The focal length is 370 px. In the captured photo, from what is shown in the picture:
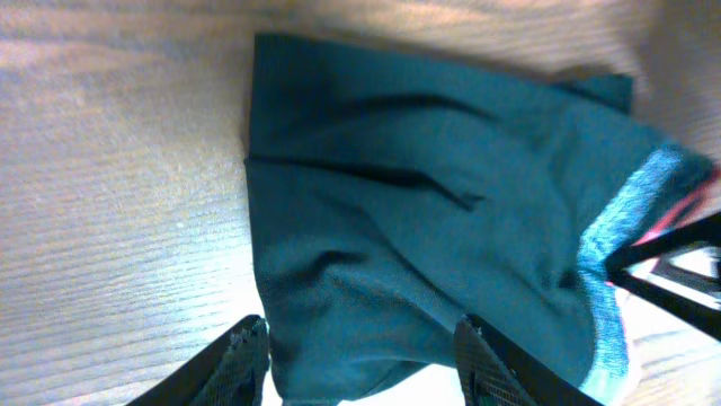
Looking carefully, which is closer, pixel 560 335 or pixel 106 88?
pixel 106 88

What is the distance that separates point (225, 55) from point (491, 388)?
0.618 feet

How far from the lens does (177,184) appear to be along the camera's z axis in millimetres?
190

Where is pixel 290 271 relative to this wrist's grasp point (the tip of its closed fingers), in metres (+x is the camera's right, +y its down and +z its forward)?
(-0.039, 0.003, 0.102)

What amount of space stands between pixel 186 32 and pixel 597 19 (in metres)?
0.247

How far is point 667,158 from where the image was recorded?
24.1cm

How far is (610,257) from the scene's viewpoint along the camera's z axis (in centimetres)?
23.2

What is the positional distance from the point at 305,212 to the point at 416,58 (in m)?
0.108

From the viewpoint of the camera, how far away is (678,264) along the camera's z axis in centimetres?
23.5

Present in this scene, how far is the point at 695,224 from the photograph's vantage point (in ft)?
0.584

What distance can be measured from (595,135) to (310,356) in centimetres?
22.4

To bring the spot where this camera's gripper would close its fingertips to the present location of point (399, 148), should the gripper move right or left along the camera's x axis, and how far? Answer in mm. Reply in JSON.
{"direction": "right", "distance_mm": 22}

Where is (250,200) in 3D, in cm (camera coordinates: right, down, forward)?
(-6.1, -0.2, 19.7)

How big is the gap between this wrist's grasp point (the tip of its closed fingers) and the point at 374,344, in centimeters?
12.0

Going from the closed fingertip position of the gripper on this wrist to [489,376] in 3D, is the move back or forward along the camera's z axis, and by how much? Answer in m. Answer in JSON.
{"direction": "back", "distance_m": 0.022}

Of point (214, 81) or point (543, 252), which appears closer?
point (214, 81)

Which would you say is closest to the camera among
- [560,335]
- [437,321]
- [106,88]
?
[106,88]

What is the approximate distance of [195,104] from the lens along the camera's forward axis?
0.615 feet

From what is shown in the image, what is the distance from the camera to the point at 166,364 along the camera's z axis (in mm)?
198

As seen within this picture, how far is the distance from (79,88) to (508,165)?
236mm

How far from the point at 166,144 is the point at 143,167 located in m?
0.016

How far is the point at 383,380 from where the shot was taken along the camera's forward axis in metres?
0.217

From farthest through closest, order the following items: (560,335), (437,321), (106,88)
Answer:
(560,335) → (437,321) → (106,88)

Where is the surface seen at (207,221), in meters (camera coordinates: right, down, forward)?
(-0.083, 0.010, 0.195)

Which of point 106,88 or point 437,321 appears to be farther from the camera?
point 437,321

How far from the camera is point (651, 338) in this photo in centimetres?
27.0

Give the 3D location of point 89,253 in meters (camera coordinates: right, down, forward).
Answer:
(-0.139, 0.025, 0.184)
